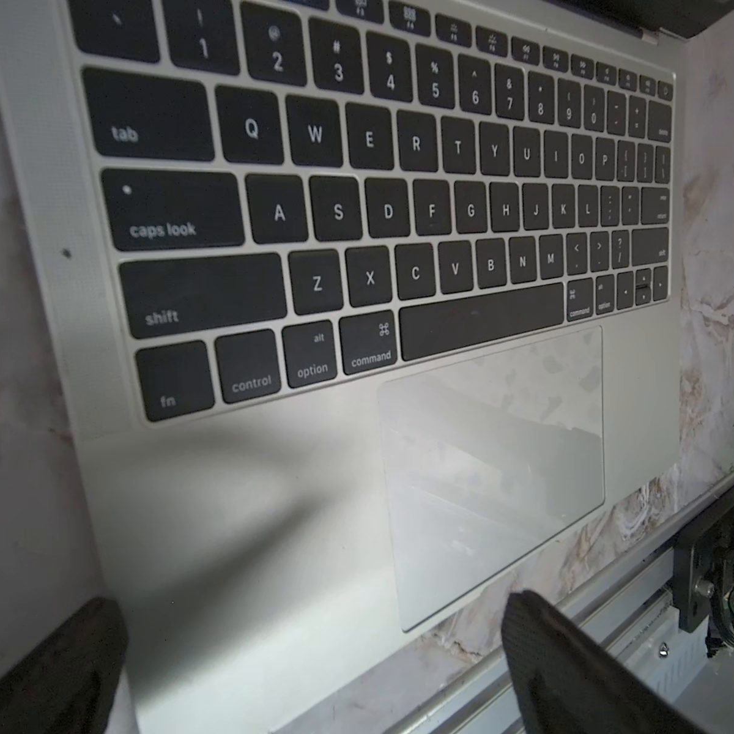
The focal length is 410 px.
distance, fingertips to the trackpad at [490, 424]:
104 mm
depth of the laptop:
119 mm
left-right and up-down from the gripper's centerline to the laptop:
right 11 mm, up 76 mm
